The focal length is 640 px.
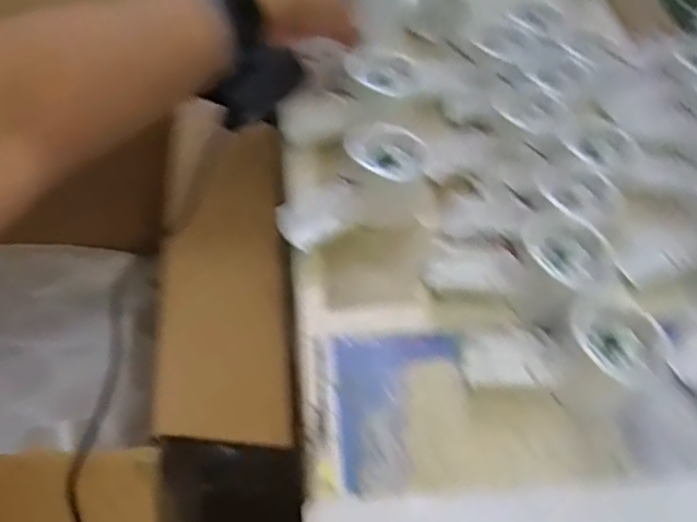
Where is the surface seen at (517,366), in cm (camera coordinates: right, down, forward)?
(10.9, 6.8, 41.6)

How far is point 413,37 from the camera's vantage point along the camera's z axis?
0.621m

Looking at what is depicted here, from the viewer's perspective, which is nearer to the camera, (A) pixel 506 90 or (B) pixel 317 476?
(B) pixel 317 476

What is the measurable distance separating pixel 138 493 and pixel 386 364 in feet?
0.546

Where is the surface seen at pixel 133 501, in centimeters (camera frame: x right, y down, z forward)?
(-11.9, 13.3, 35.5)

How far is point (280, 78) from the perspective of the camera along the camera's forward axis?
44.7cm

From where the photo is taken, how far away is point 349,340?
1.406 feet

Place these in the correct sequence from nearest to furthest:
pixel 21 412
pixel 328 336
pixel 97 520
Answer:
pixel 97 520, pixel 328 336, pixel 21 412

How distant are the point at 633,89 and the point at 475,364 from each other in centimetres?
33.1

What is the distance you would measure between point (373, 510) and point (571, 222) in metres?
0.225

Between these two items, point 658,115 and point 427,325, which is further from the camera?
point 658,115

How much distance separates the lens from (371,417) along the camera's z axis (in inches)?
15.58

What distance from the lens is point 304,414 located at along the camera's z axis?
0.397 m

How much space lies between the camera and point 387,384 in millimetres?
409

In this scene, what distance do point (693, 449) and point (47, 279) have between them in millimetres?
606

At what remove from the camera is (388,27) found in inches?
22.84

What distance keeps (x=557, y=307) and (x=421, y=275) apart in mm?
97

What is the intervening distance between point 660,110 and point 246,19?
37.5cm

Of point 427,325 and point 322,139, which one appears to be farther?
point 322,139

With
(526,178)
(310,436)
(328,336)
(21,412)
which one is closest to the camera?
(310,436)

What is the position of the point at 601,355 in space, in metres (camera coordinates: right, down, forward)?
(0.149, 0.056, 0.379)

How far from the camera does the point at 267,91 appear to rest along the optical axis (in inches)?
17.50

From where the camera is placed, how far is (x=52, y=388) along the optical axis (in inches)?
24.07
